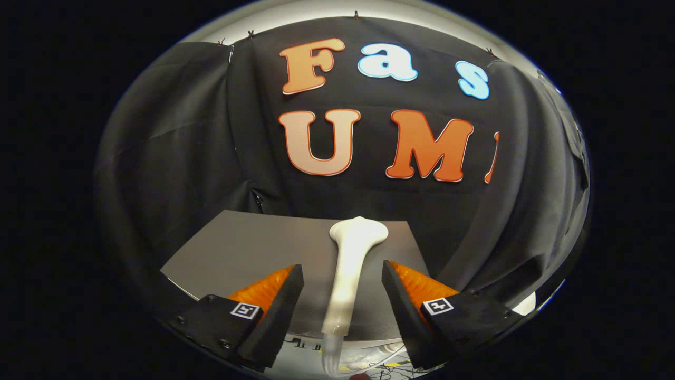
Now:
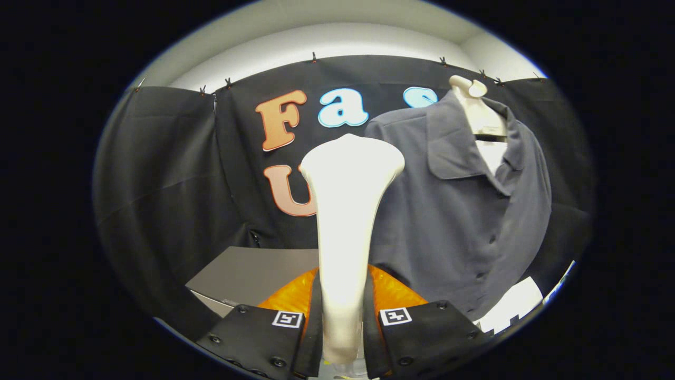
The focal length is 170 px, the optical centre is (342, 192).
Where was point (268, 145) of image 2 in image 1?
[290, 88]
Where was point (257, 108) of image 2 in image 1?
[282, 53]
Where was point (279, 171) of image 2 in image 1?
[299, 118]
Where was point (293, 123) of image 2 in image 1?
[325, 67]
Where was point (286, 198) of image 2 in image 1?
[302, 151]
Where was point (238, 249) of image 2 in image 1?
[234, 214]
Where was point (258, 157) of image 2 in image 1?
[273, 103]
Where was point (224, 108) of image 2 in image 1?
[241, 56]
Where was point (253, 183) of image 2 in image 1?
[263, 133]
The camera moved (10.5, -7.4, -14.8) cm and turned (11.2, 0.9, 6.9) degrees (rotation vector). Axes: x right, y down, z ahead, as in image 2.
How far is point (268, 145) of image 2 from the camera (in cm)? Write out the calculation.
Same point in image 1: (290, 88)
Lens distortion: too large to triangulate
Estimated depth ≈ 80.8 cm
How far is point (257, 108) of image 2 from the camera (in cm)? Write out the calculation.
Same point in image 1: (282, 53)
Lens distortion: too large to triangulate
Estimated depth ≈ 74.3 cm
